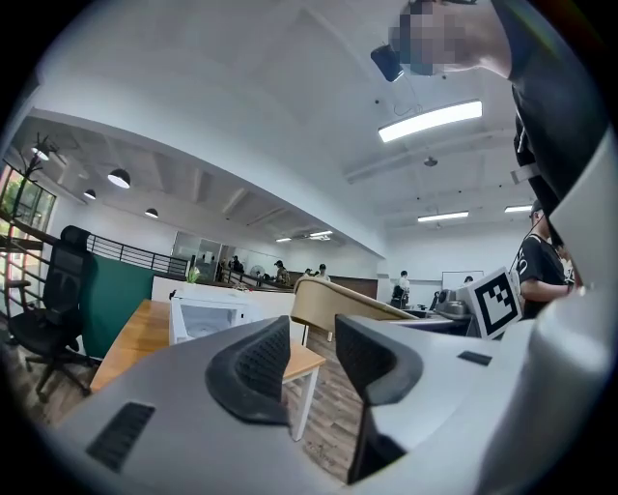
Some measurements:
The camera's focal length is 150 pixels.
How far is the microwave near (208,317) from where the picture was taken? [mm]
~750 mm

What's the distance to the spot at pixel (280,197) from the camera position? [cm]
~180.6 cm

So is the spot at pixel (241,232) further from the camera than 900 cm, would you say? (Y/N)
N

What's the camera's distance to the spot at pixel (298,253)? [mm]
~6508 mm

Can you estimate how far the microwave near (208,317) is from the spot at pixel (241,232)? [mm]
~5705 mm

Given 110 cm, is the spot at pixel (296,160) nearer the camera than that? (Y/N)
N

